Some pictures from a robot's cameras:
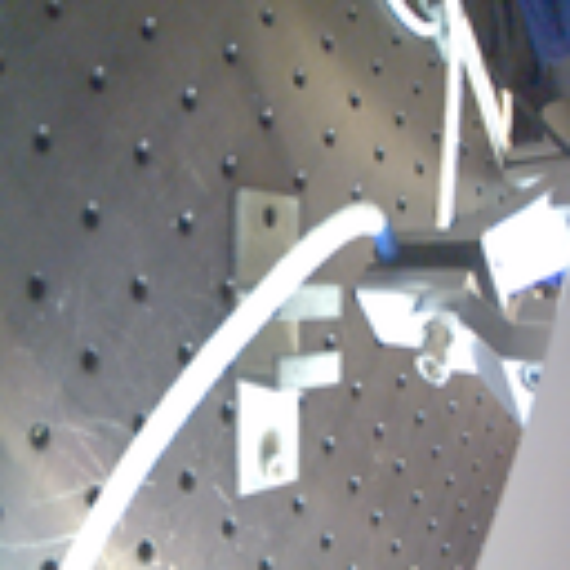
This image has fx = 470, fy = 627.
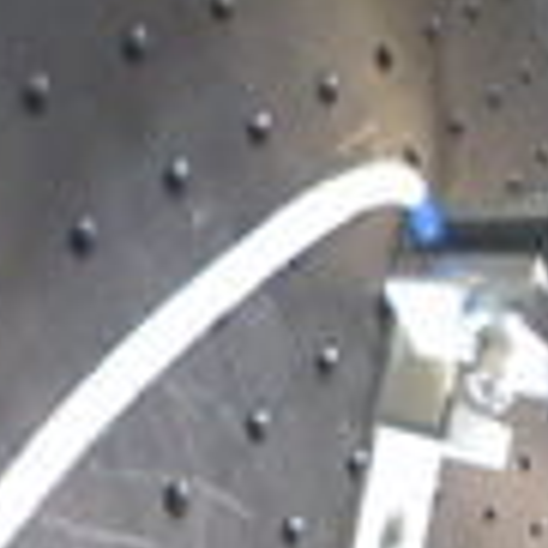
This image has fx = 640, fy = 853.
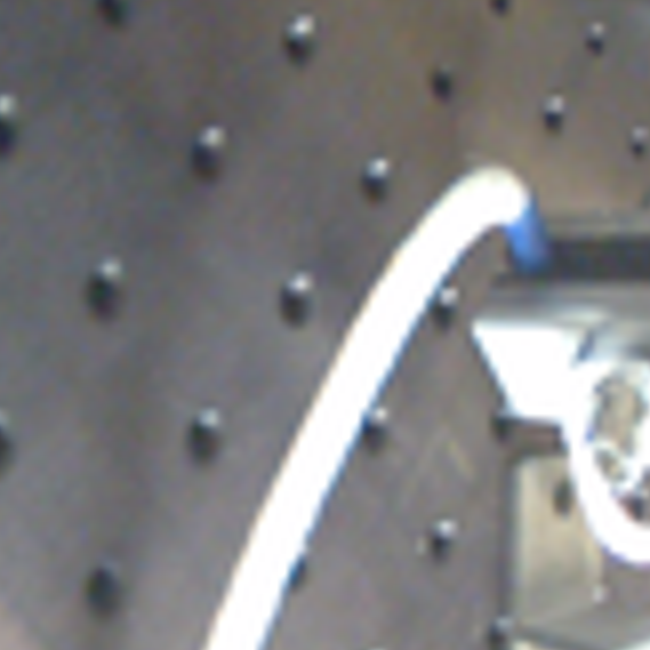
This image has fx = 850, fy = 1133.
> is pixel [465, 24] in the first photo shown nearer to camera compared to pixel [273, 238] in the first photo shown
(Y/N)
N
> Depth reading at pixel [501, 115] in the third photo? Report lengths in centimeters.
17.0
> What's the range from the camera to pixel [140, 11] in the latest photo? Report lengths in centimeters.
12.5
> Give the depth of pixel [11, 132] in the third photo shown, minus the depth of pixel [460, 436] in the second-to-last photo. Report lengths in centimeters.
-3.5
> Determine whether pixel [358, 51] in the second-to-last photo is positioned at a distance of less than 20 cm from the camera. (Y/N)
Y
